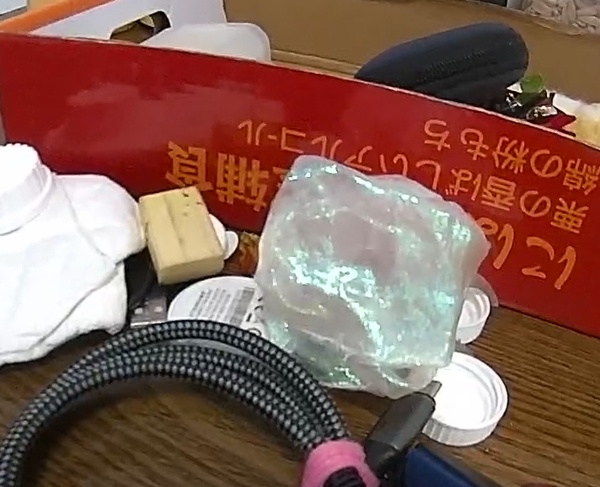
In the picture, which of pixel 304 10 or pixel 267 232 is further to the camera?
pixel 304 10

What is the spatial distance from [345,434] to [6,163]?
0.527 feet

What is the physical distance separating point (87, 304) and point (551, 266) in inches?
6.00

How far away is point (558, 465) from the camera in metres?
0.163

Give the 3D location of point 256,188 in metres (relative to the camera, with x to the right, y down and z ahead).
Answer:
(-0.016, -0.020, 0.228)

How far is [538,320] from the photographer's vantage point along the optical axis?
216 millimetres

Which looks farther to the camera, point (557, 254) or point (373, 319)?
point (557, 254)

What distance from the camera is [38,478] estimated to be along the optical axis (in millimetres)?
139

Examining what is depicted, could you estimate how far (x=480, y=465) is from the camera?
0.161m

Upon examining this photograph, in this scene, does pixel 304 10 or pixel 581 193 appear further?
pixel 304 10

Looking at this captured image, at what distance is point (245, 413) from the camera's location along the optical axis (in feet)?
0.541

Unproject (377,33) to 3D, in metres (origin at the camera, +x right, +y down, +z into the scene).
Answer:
(0.055, -0.141, 0.403)

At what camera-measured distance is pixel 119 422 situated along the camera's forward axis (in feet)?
0.520

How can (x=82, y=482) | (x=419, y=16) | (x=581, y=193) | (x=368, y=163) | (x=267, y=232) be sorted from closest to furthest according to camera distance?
(x=82, y=482)
(x=267, y=232)
(x=581, y=193)
(x=368, y=163)
(x=419, y=16)

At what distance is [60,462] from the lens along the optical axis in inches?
5.69

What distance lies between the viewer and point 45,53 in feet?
0.733

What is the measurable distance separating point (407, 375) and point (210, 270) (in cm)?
7.6

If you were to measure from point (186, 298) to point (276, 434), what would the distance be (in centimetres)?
5.4

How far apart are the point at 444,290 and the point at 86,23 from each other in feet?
0.750

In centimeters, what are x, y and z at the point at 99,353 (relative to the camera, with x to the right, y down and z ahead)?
(-5.2, 2.8, 15.5)

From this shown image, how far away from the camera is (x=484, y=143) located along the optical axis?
0.622 ft

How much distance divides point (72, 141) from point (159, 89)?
53mm

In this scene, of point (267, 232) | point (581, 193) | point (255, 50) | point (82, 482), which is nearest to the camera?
point (82, 482)
